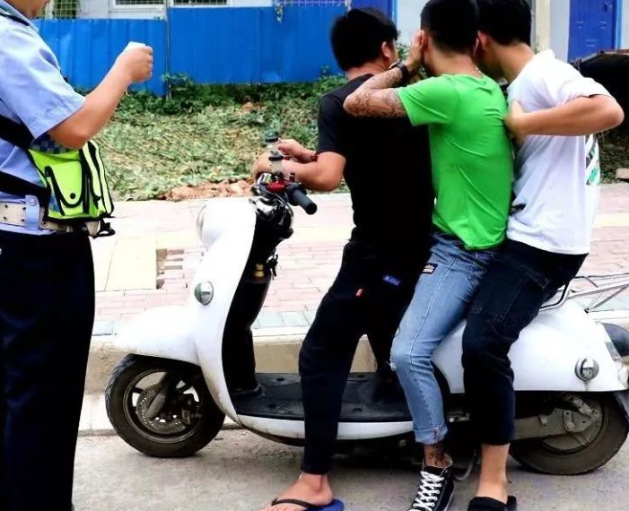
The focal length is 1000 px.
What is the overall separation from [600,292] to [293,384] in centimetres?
126

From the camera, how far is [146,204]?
31.5ft

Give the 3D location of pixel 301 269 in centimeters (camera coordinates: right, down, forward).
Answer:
(-8, 9, 668)

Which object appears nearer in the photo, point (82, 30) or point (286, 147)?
point (286, 147)

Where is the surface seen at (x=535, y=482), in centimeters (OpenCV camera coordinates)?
(84, 87, 382)

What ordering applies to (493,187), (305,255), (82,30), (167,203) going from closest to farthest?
1. (493,187)
2. (305,255)
3. (167,203)
4. (82,30)

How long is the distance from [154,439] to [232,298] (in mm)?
739

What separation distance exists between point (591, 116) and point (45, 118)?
66.9 inches

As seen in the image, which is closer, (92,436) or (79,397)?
(79,397)

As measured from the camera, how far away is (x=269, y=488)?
3.85m

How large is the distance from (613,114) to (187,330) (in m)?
1.73

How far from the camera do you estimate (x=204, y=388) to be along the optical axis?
3.98 m

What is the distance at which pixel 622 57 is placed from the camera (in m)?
11.0

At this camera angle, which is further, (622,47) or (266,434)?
(622,47)

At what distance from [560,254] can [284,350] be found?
1.88 meters

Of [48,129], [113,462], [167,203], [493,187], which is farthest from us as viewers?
[167,203]

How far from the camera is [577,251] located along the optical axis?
3.44m

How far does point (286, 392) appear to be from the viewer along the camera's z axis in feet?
13.1

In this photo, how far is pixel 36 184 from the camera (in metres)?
2.86

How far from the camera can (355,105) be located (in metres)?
3.32

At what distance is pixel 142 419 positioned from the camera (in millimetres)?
4023

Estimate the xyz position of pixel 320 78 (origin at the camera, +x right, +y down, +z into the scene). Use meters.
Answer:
(0.09, -2.45, 13.80)

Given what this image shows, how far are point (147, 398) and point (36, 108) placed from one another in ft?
5.22
